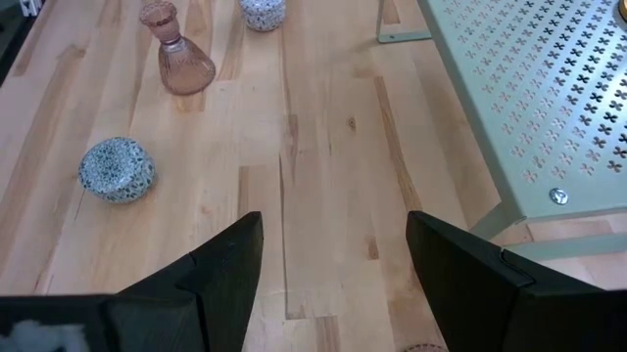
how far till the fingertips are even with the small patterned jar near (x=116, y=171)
18.4 cm
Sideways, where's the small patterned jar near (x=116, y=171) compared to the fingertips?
Left 19.6 cm
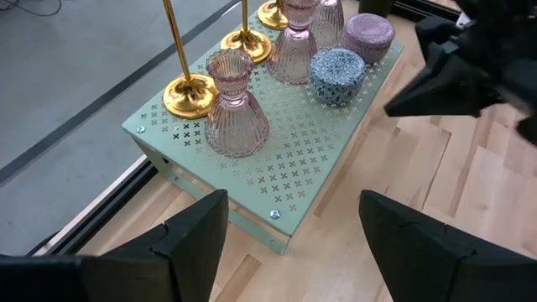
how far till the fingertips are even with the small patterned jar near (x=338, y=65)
21.5 cm
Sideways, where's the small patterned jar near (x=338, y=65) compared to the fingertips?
Right 6.3 cm
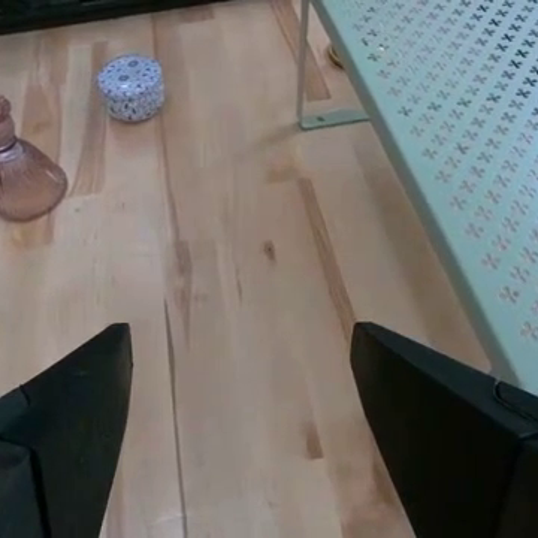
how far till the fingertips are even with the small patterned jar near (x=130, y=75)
38.6 cm
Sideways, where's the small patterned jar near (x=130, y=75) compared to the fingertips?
Left 8.3 cm
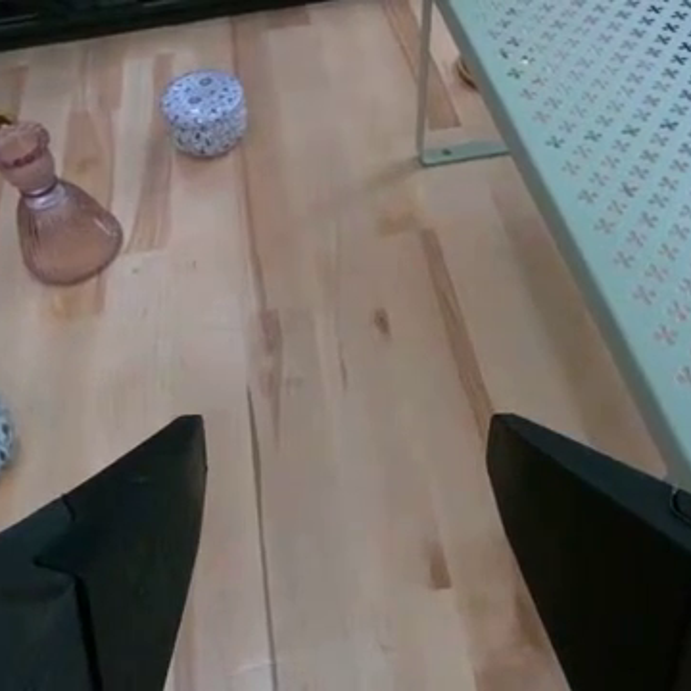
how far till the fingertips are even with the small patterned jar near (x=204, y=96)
38.6 cm
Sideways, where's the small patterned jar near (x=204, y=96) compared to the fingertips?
Left 8.3 cm
